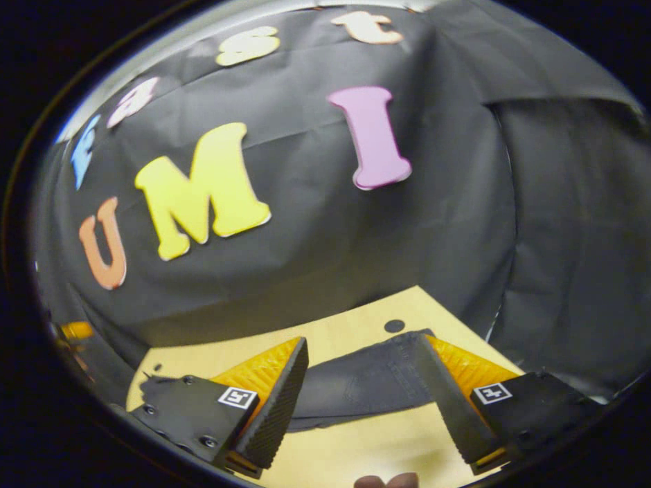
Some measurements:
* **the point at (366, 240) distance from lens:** 22.1 inches.
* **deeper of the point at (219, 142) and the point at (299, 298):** The point at (299, 298).
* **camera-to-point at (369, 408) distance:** 11.1 inches.
